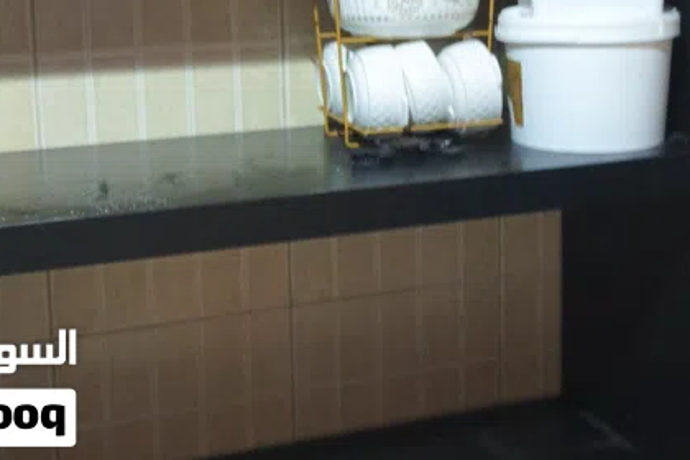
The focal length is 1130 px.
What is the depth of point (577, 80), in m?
1.24
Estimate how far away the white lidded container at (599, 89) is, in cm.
130.9
